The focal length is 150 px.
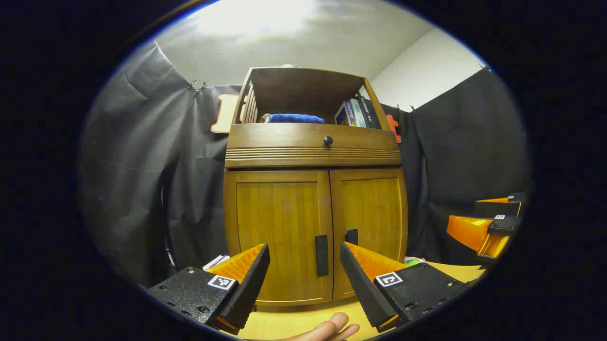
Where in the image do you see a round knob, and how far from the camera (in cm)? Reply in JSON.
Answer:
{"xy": [327, 140], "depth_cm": 38.9}

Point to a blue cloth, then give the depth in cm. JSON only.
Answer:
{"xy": [294, 118], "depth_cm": 44.3}

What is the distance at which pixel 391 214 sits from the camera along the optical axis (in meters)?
0.387

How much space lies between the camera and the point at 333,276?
32.3 cm

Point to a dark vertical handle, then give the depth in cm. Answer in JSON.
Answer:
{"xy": [321, 255], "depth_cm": 31.9}

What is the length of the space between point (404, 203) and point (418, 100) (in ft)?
4.099

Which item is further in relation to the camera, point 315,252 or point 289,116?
point 289,116

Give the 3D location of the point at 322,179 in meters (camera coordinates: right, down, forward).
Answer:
(0.051, 0.019, 0.387)

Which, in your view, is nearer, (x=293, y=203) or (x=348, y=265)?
(x=348, y=265)

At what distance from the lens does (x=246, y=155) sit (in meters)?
0.364

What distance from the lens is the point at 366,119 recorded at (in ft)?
1.888

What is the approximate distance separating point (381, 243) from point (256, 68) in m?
0.912

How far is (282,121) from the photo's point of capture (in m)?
0.433

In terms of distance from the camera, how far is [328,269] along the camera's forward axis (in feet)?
1.015

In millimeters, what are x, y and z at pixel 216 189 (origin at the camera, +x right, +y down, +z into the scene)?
(-447, 98, 691)

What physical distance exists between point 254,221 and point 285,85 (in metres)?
0.692

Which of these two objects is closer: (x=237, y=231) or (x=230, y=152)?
(x=237, y=231)

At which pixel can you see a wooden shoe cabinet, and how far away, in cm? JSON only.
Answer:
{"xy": [313, 156], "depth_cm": 39.0}

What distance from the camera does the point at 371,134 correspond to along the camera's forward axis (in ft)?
1.466

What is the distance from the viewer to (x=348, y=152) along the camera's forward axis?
0.412 m

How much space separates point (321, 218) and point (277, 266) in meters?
0.188
